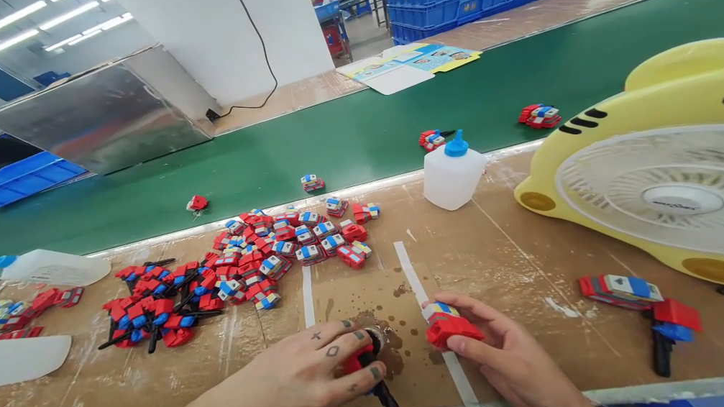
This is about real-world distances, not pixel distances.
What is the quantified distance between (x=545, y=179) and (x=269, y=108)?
106.4 cm

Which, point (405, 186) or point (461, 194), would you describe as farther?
point (405, 186)

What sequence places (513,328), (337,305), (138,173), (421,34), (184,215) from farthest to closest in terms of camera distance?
1. (421,34)
2. (138,173)
3. (184,215)
4. (337,305)
5. (513,328)

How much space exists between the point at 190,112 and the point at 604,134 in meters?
1.170

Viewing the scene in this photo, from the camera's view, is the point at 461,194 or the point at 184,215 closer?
the point at 461,194

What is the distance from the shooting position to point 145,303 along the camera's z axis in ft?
1.276

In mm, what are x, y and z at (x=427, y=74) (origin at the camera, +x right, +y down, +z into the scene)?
(232, -615, 787)

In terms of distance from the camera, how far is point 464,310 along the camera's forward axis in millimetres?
318

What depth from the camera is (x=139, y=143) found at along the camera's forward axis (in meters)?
0.811

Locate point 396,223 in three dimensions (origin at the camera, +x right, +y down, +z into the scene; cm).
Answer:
(6.0, 4.7, 44.3)

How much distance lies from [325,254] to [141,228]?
2.004ft

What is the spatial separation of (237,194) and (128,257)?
338 mm

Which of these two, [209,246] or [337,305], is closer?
[337,305]

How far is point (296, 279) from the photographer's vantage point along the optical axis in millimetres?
411

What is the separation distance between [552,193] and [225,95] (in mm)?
1406

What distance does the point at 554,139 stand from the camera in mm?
290

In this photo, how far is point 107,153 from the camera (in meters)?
0.837

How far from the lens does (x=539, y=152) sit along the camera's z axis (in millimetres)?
318

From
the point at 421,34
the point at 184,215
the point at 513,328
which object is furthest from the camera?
the point at 421,34

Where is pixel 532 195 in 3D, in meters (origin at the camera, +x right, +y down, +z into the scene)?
(0.253, -0.018, 0.383)

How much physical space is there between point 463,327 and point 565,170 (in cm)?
27.1

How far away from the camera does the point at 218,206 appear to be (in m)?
0.584

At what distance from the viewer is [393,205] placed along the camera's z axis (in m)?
0.466
